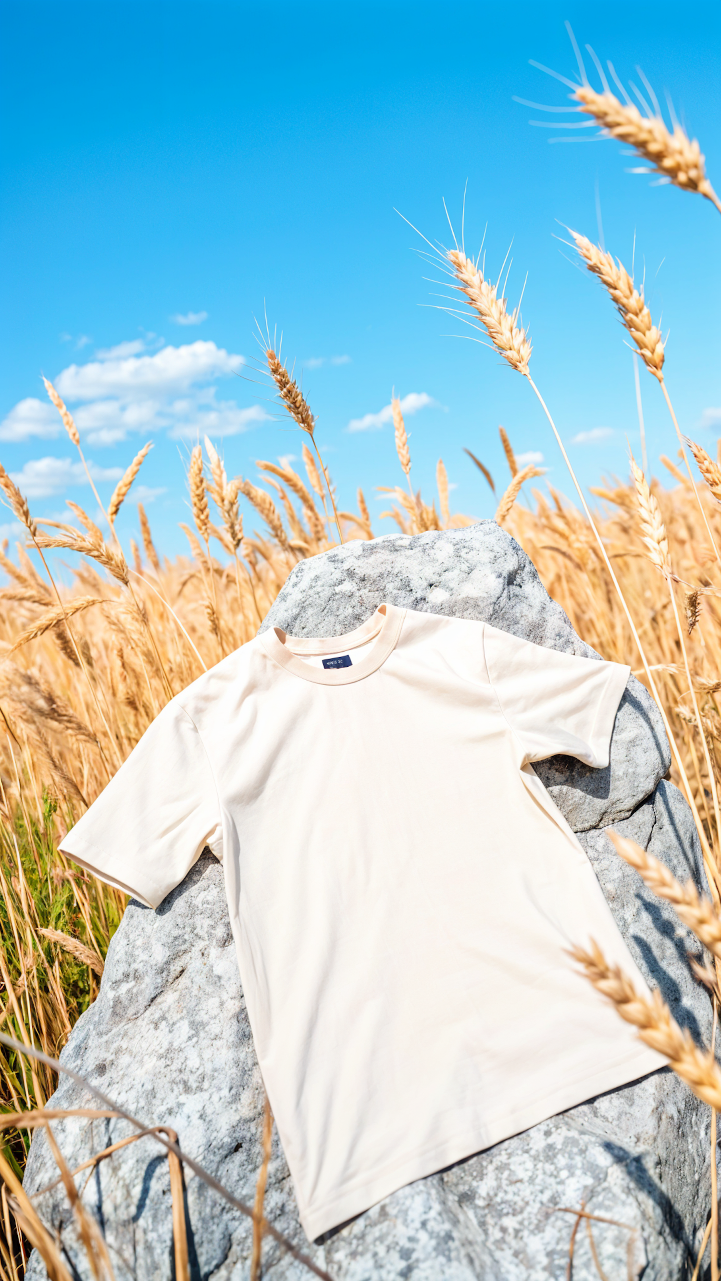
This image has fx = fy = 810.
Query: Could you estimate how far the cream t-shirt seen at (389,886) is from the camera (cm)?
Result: 90.1 cm
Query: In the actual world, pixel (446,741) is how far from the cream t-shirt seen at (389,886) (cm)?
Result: 18.3 cm
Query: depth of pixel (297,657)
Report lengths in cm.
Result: 100.5 cm
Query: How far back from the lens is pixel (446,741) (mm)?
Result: 973 mm
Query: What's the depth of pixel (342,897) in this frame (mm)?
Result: 895 mm
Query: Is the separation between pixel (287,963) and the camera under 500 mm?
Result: no
